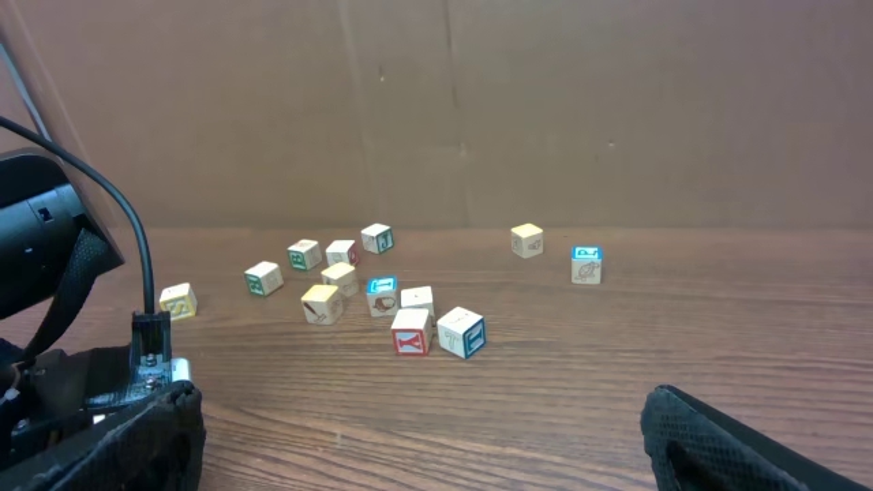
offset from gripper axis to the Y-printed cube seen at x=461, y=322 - right: 24 millimetres, down: 152 millimetres
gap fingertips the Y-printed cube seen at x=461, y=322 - 296 millimetres
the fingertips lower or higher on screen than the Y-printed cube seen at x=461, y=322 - lower
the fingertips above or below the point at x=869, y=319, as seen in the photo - below
